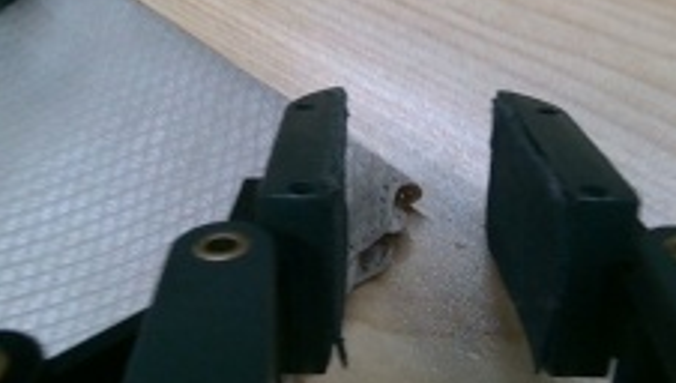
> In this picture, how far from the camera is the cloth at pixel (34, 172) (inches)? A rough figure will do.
That's 5 in.
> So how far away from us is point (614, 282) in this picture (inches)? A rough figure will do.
Point (614, 282) sits about 3 in away.
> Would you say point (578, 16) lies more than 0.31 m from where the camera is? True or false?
false
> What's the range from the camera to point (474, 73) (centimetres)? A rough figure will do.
Its depth is about 13 cm.
